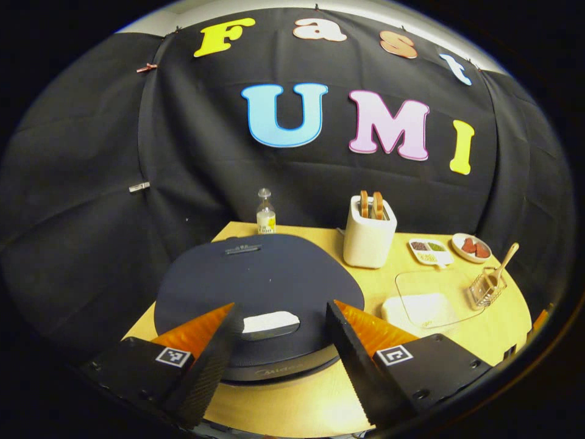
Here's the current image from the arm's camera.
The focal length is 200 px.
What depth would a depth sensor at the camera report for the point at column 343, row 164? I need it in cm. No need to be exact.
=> 68
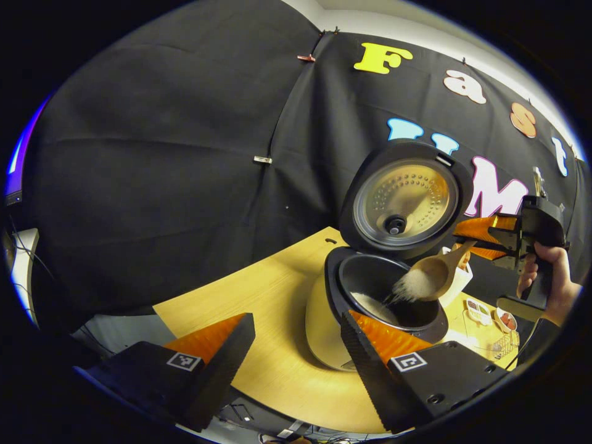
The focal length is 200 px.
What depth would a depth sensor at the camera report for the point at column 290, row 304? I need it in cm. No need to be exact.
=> 38
